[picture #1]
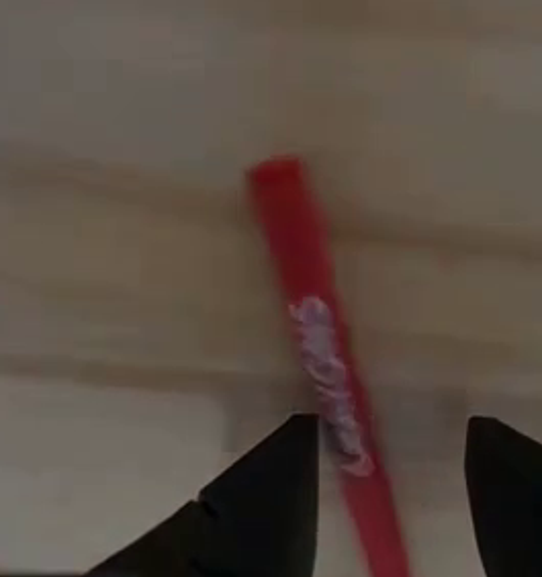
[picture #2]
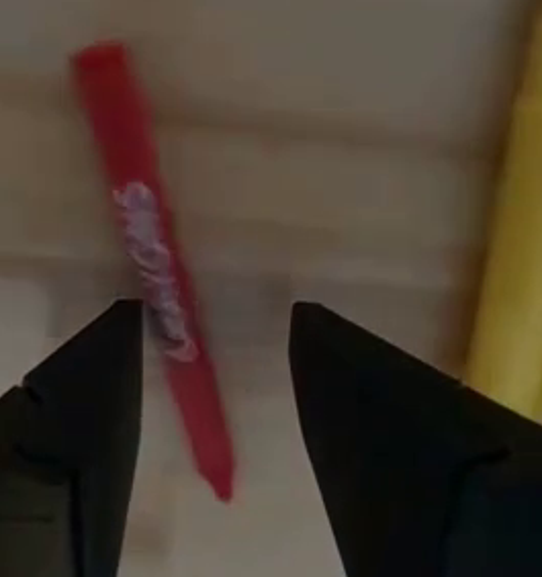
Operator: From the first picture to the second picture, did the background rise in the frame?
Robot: yes
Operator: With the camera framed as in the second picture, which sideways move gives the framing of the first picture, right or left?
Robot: left
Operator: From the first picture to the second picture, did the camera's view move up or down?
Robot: down
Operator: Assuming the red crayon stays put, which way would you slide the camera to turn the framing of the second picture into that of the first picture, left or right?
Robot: left
